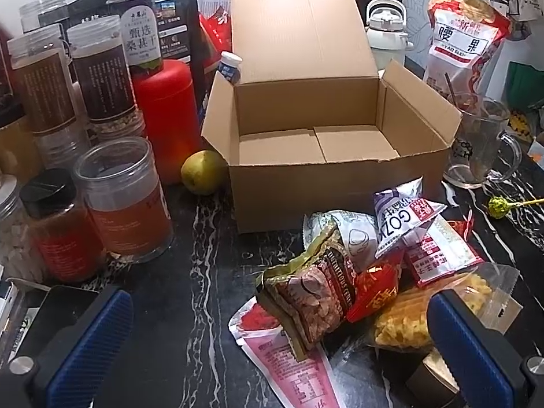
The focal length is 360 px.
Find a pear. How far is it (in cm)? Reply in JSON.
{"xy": [203, 172], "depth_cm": 41.8}
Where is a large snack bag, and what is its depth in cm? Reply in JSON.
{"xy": [463, 49], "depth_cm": 49.5}
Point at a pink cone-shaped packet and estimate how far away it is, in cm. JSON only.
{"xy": [307, 385], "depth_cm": 23.3}
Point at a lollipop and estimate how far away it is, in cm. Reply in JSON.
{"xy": [509, 206], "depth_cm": 35.8}
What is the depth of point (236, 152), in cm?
44.6
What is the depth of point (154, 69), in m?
0.39
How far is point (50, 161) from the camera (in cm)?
32.3
